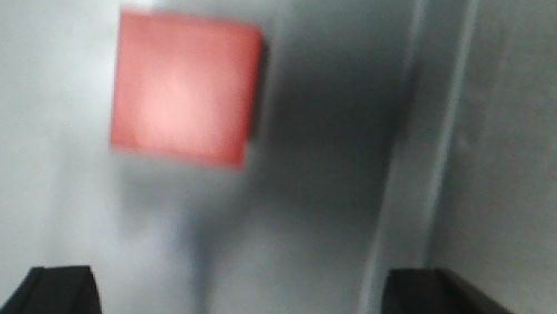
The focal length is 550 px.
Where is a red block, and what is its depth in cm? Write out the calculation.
Position in the image: (188, 69)
Edges: (176, 155), (193, 17)
Apparent span = √((193 - 176)² + (155 - 17)²) = 139 px
Actual span ≈ 3.5 cm
Depth = focal length · actual span / apparent span = 550 · 3.5 / 139 = 13.8 cm
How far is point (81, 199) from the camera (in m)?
0.183
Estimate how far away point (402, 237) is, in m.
0.175
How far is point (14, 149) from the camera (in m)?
0.180
